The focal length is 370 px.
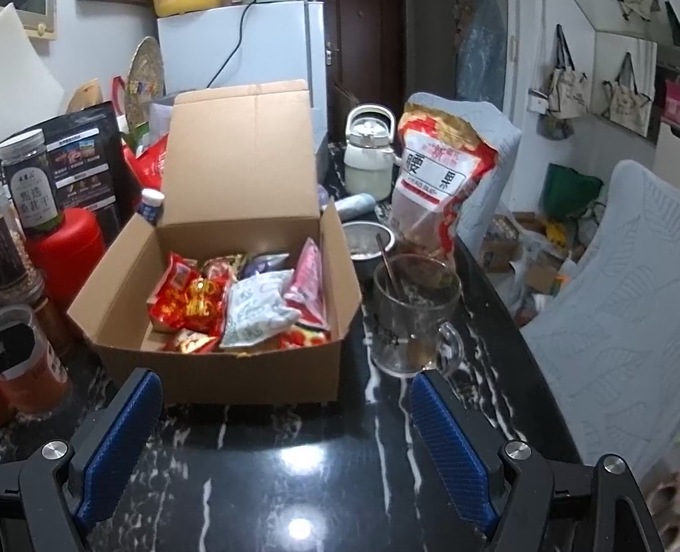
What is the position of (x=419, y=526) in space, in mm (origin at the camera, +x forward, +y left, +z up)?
(257, -74, -207)

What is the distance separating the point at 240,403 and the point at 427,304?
21.6 cm

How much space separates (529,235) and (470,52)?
1.111m

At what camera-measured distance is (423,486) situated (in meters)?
0.289

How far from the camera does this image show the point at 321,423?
0.343 metres

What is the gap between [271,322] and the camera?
0.367 metres

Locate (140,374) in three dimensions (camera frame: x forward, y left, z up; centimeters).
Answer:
(10.2, 6.1, -3.1)

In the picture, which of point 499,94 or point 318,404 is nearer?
point 318,404

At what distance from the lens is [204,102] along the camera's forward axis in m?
0.535

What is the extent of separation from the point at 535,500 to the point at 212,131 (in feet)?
1.912

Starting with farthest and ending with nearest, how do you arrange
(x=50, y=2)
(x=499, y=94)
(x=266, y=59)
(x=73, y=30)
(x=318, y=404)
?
1. (x=499, y=94)
2. (x=266, y=59)
3. (x=73, y=30)
4. (x=50, y=2)
5. (x=318, y=404)

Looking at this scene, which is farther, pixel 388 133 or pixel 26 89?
pixel 388 133

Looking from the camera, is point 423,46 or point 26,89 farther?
point 423,46

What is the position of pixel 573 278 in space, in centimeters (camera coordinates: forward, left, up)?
(65.8, -48.3, -0.6)

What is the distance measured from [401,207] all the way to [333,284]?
18.0 centimetres

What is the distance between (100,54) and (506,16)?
2.002 metres

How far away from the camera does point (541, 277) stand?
4.901ft

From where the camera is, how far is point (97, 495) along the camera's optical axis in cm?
6.3

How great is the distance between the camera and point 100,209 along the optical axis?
1.439ft

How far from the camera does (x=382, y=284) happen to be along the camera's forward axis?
1.230ft

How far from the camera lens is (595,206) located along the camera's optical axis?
5.520ft

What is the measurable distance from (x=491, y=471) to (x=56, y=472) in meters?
0.104

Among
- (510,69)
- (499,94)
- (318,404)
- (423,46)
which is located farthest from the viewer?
(423,46)
